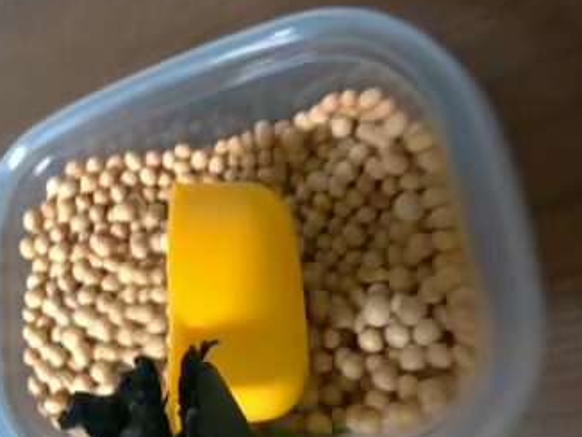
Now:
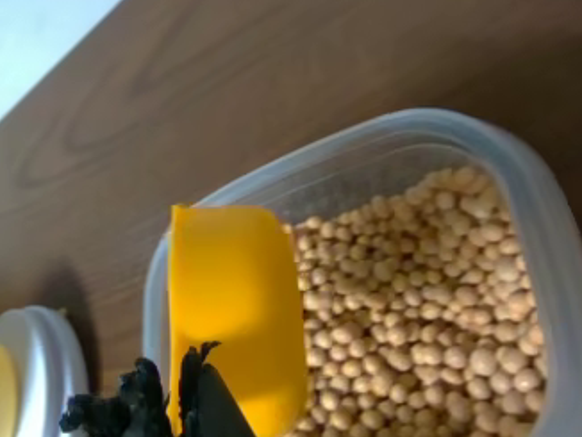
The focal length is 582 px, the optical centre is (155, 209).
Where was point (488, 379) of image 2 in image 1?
[381, 330]
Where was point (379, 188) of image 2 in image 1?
[263, 110]
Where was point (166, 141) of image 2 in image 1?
[0, 55]
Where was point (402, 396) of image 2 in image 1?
hidden
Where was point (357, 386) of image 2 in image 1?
hidden
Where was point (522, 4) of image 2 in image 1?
out of view
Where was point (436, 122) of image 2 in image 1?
[350, 27]
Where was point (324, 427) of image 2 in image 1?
hidden
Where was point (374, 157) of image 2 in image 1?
[267, 70]
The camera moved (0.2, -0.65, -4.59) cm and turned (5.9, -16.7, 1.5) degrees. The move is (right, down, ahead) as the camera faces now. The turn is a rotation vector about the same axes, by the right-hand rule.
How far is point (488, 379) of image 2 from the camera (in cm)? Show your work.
Same point in image 1: (381, 330)
Lens distortion: small
Without the rotation = (381, 330) rotated by (-5.9, 16.7, -1.5) degrees = (625, 414)
Disparity in x = 625 - 488 = 137 px
Pixels from centre = 625 - 155 = 470 px
Depth = (focal length · move right - pixels from centre · move ahead) / disparity = (582 · 0.2 - 470 · (-4.59)) / 137 = (116.4 - (-2157.3)) / 137 = 2273.7 / 137 = 16.6 cm
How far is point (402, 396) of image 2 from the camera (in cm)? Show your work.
Same point in image 1: hidden, so can't triangulate
Depth by eye ≈ 18.0 cm
